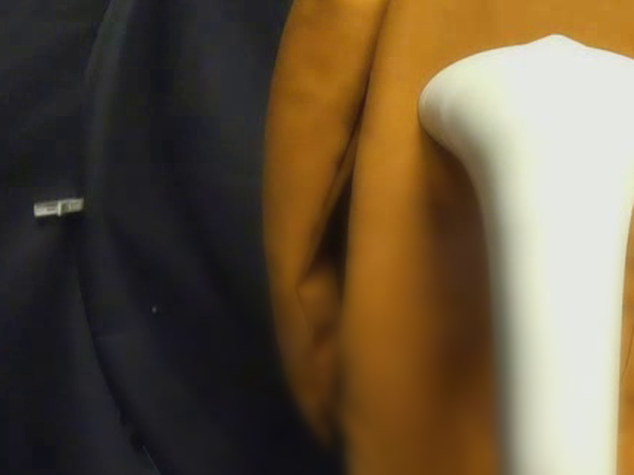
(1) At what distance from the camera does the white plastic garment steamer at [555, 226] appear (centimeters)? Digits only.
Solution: 11.3
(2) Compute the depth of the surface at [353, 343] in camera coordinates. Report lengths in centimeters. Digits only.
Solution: 22.1
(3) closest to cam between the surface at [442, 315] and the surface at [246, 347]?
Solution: surface at [442, 315]
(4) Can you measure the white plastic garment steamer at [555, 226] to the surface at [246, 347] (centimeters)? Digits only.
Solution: 72.8
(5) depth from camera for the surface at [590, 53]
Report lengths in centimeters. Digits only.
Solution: 15.0
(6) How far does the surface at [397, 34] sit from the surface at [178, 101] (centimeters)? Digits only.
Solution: 63.8
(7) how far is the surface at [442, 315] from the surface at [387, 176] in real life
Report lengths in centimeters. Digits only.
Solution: 7.2
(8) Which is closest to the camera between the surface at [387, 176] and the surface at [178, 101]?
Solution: surface at [387, 176]
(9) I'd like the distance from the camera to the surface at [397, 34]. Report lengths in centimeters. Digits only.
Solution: 20.0
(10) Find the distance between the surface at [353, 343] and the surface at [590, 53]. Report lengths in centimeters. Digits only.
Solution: 17.5
